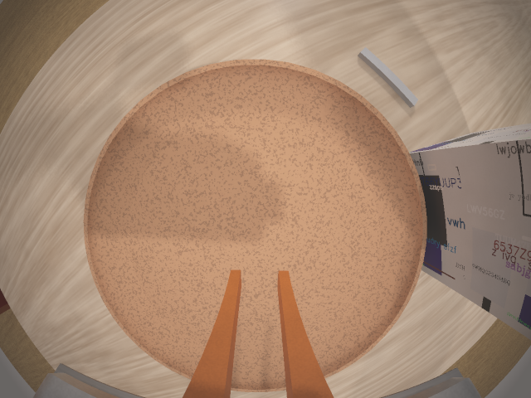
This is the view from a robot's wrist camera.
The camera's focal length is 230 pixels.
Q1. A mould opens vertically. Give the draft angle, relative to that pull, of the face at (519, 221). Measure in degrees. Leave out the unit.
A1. 0

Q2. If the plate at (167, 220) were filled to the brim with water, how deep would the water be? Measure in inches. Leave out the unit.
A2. 0.7

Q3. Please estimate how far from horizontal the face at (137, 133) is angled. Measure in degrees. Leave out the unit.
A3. 31

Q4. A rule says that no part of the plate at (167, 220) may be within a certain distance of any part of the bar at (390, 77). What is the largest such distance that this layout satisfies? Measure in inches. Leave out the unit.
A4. 1.8

